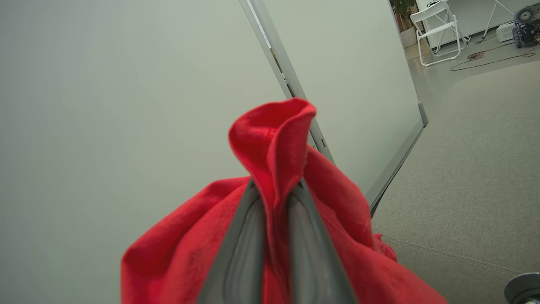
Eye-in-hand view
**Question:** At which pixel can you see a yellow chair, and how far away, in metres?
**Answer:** no yellow chair in view

